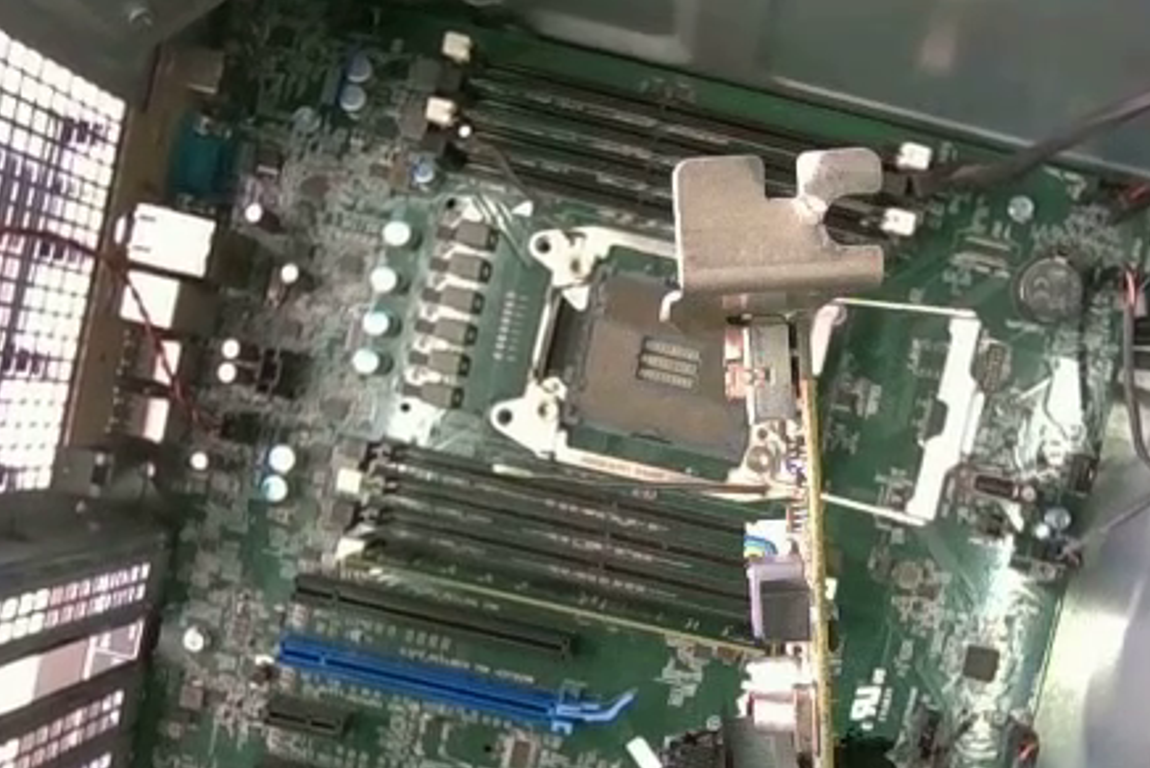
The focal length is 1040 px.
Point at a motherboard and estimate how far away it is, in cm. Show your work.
Position in the image: (507, 547)
Endpoints: (176, 458), (1046, 652)
Apparent size = √((1046 − 176)² + (652 − 458)²) = 891 px
Real size ≈ 28.6 cm
Depth = focal length × real size / apparent size = 1040 × 28.6 / 891 = 33.4 cm
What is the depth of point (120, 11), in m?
0.255
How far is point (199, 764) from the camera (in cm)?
33.6
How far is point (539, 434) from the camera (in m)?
0.331
